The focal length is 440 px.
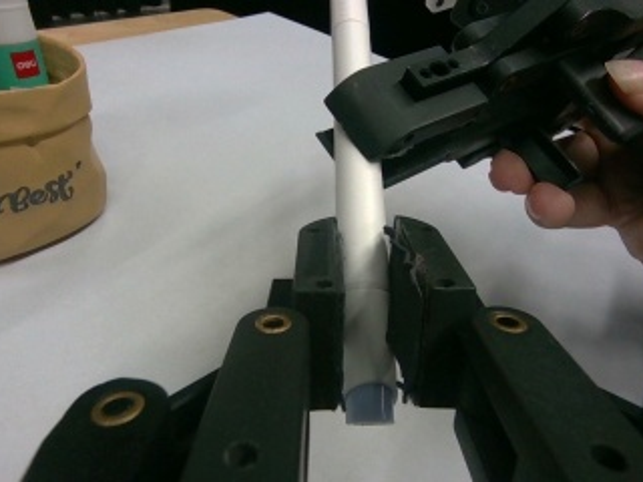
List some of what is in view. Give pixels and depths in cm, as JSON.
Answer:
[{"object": "white pen", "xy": [360, 215], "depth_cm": 9.7}]

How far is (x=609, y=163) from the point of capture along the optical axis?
0.171 meters

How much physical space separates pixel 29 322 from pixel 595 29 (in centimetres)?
22.3

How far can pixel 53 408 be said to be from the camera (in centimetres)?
15.2

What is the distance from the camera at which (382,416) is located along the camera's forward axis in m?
0.079

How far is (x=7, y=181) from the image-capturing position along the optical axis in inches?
6.79

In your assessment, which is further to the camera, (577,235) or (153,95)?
(153,95)

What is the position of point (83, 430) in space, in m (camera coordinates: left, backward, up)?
(0.028, -0.052, -0.023)

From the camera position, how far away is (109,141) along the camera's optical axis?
0.283m

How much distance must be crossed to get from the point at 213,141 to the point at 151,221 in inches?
3.77

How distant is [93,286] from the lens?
195 mm

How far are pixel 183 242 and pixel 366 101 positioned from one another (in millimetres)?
151

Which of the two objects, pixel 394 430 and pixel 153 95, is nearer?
pixel 394 430

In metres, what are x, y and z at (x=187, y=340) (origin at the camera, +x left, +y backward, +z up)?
(0.056, -0.183, -0.042)

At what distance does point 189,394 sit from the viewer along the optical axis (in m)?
0.065

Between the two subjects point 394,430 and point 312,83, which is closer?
point 394,430

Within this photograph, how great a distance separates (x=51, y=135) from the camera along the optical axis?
17.8 centimetres
